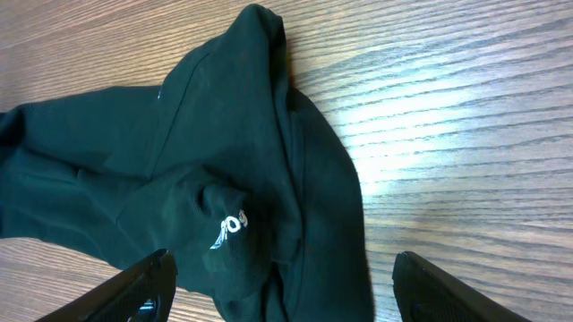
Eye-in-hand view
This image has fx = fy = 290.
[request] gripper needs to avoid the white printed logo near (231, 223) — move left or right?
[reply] Right.
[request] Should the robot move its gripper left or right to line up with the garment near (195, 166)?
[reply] Left.
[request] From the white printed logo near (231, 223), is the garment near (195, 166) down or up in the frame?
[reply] Up.
